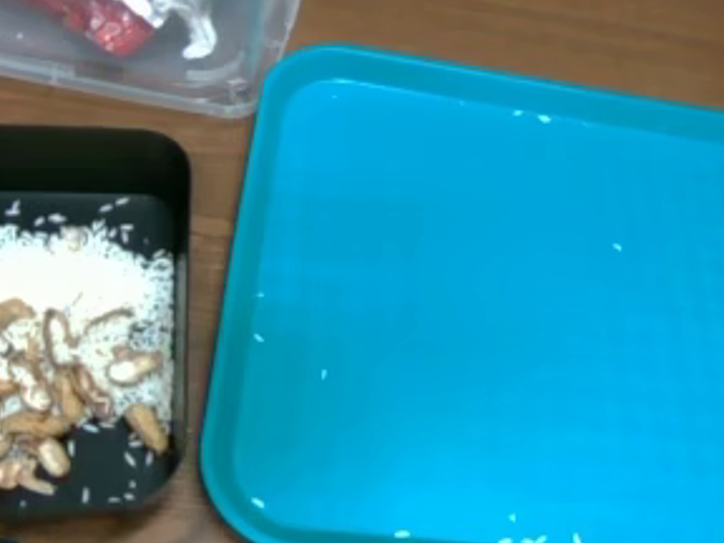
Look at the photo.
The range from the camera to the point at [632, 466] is 15.5 in.
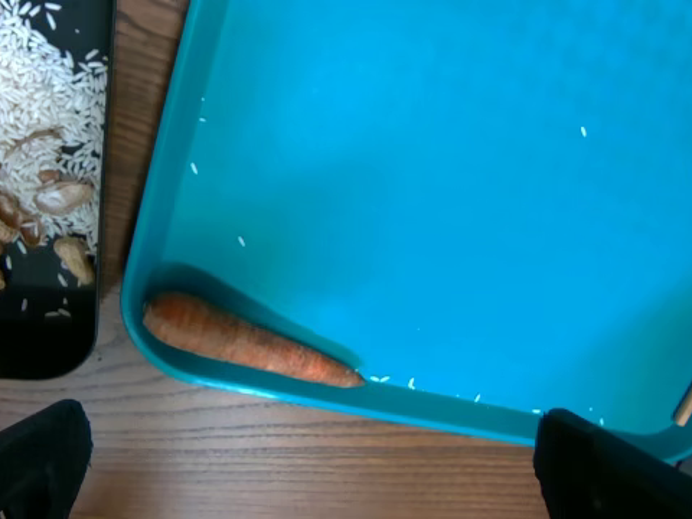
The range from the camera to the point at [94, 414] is 9.9 in.
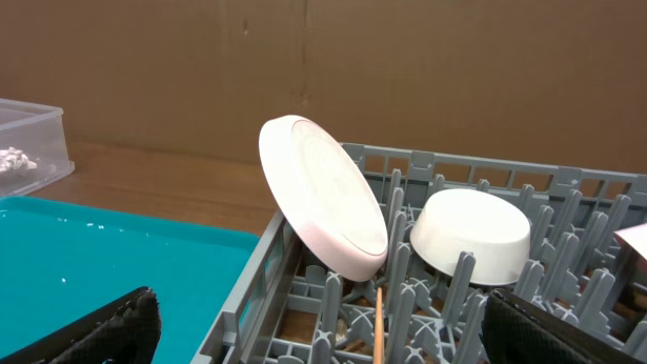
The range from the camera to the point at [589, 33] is 19.1 in.
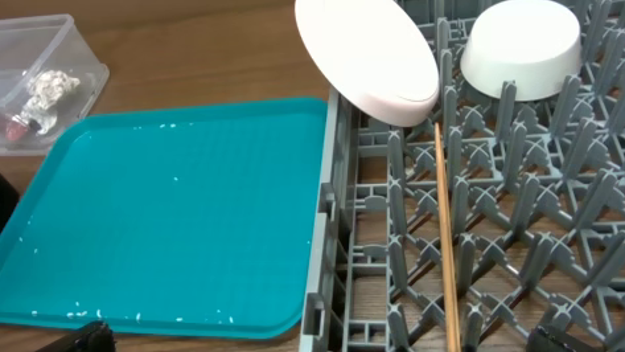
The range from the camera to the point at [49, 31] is 26.3 in.
